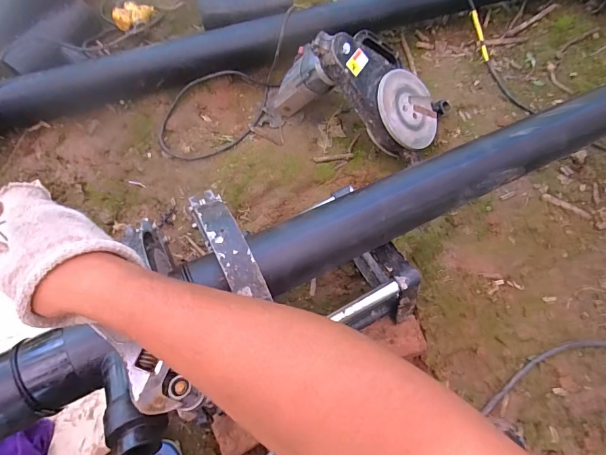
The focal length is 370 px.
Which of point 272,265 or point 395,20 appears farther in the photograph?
point 395,20

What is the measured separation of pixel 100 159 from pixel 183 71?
27.7 centimetres

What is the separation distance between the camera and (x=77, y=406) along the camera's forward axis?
2.039 ft

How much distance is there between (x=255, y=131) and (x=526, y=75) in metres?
0.710

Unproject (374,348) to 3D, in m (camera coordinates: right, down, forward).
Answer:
(0.040, 0.067, 0.203)

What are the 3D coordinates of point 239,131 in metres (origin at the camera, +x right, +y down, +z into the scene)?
(-0.152, -0.230, 0.875)

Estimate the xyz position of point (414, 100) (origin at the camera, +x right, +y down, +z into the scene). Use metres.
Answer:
(0.236, -0.269, 0.775)

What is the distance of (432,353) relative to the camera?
69.1cm

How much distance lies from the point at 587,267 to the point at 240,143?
0.783m

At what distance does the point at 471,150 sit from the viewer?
56.2cm

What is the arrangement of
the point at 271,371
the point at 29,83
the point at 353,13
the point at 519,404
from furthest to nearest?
the point at 353,13 → the point at 29,83 → the point at 519,404 → the point at 271,371

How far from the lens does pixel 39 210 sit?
0.916 ft

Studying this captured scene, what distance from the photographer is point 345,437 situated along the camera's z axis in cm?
18.2

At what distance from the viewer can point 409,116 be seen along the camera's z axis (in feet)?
2.479

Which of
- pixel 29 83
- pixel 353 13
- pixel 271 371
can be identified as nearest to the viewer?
pixel 271 371

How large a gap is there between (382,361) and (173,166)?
0.748 meters

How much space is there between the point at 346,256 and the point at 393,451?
329 mm

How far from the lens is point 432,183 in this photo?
0.512 meters

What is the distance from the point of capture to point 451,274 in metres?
0.743

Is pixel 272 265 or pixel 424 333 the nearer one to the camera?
pixel 272 265

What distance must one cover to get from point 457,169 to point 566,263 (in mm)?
424

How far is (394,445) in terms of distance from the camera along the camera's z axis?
176 mm

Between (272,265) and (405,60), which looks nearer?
(272,265)
